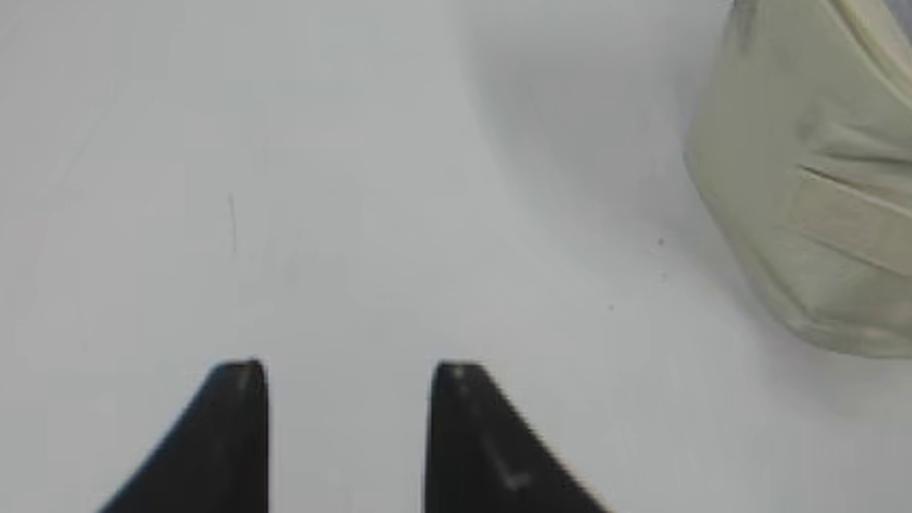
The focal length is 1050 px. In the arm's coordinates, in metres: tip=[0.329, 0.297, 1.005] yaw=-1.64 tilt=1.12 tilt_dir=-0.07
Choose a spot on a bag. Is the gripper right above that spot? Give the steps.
Bag: at (859, 119)
Going straight down, the gripper lands: below the image
Error right in the image ≈ 0.181 m
Error up in the image ≈ 0.204 m
Image right, in the arm's axes = (cos(yaw), sin(yaw)) = (cos(-1.64), sin(-1.64)) = (-0.069, -0.998)
Image up, in the arm's axes = (-sin(yaw), cos(yaw)) = (0.998, -0.069)
Move = error right × image right + error up × image up = 0.181 × (-0.069, -0.998) + 0.204 × (0.998, -0.069) = (0.191, -0.195) m
New position = tip + move = (0.329, 0.297) + (0.191, -0.195) = (0.520, 0.102) m
Distance to move = √(0.191² + (-0.195)²) = 0.273 m
Lined up (within 0.02 m)? 0.273 ≥ 0.02, so no
